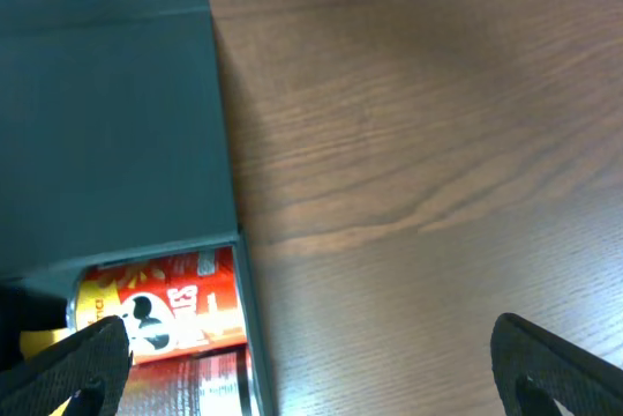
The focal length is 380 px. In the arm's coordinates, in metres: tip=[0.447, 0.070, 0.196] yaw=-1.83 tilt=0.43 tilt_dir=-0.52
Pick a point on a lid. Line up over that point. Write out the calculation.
Lid: at (84, 180)
Going straight down, the gripper lands at: (274, 246)
Offset right in the picture ≈ -0.116 m
Offset up in the picture ≈ 0.047 m
Picture right, in the arm's axes = (cos(yaw), sin(yaw)) = (cos(-1.83), sin(-1.83)) = (-0.256, -0.967)
Picture up, in the arm's axes = (-sin(yaw), cos(yaw)) = (0.967, -0.256)
Move = offset right × picture right + offset up × picture up = -0.116 × (-0.256, -0.967) + 0.047 × (0.967, -0.256) = (0.075, 0.100) m
Goal = tip + move = (0.447, 0.070) + (0.075, 0.100) = (0.522, 0.170) m
Distance to move = √(0.075² + 0.100²) = 0.125 m
Lined up already (within 0.02 m)? 0.125 ≥ 0.02, so no
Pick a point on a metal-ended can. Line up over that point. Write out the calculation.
Metal-ended can: at (170, 294)
Going straight down, the gripper lands at: (274, 246)
Offset right in the picture ≈ -0.065 m
Offset up in the picture ≈ -0.020 m
Picture right, in the arm's axes = (cos(yaw), sin(yaw)) = (cos(-1.83), sin(-1.83)) = (-0.256, -0.967)
Picture up, in the arm's axes = (-sin(yaw), cos(yaw)) = (0.967, -0.256)
Move = offset right × picture right + offset up × picture up = -0.065 × (-0.256, -0.967) + (-0.020) × (0.967, -0.256) = (-0.003, 0.068) m
Goal = tip + move = (0.447, 0.070) + (-0.003, 0.068) = (0.444, 0.138) m
Distance to move = √((-0.003)² + 0.068²) = 0.068 m
Lined up already (within 0.02 m)? 0.068 ≥ 0.02, so no
